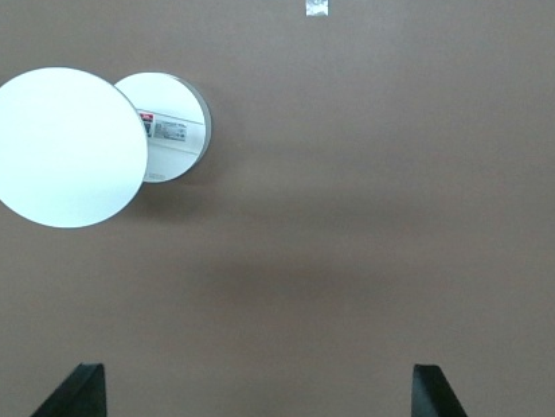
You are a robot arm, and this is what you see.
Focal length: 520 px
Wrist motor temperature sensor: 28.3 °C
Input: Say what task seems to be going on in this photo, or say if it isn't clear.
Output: unclear, nothing is being held
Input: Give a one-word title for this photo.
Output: Discs
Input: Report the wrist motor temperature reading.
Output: 28.3 °C
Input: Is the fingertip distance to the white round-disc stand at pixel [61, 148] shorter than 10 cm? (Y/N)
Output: N
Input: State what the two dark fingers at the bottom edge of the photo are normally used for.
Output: gripping objects
